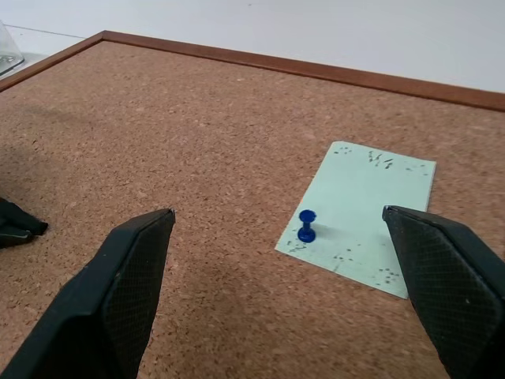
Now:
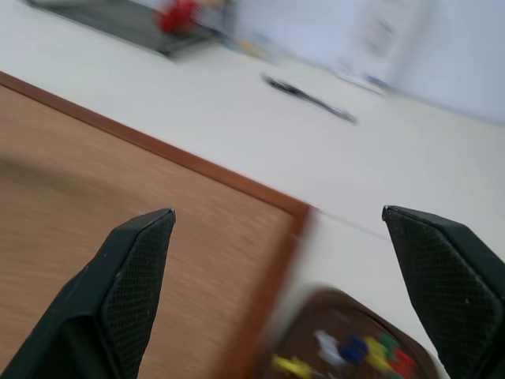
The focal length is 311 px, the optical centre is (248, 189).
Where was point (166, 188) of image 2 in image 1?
[331, 108]
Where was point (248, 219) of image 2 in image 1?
[456, 127]
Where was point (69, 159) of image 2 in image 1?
[215, 95]
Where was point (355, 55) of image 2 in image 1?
out of view
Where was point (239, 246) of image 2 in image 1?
[459, 160]
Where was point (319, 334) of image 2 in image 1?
out of view
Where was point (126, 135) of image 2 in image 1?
[266, 63]
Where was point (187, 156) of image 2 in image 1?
[344, 72]
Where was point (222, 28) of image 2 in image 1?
out of view
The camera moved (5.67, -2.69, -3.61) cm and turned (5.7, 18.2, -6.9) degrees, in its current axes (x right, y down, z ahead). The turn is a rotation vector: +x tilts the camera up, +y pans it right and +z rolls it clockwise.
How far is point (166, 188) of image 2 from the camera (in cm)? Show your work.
In image 1: (331, 108)
Lens distortion: small
Corrected for the turn = (331, 108) rotated by (-5.7, -18.2, 6.9) degrees = (237, 147)
Disparity in x = 237 - 166 = 71 px
Pixels from centre = 237 - 248 = -11 px
Depth = (focal length * move right - pixels from centre * move ahead) / disparity = (311 * 5.67 - (-11) * (-3.61)) / 71 = (1763.37 - 39.71) / 71 = 1723.66 / 71 = 24.3 cm
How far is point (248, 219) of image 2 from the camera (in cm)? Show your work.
In image 1: (456, 127)
Lens distortion: small
Corrected for the turn = (456, 127) rotated by (-5.7, -18.2, 6.9) degrees = (337, 181)
Disparity in x = 337 - 248 = 89 px
Pixels from centre = 337 - 248 = 89 px
Depth = (focal length * move right - pixels from centre * move ahead) / disparity = (311 * 5.67 - 89 * (-3.61)) / 89 = (1763.37 - (-321.29)) / 89 = 2084.66 / 89 = 23.4 cm
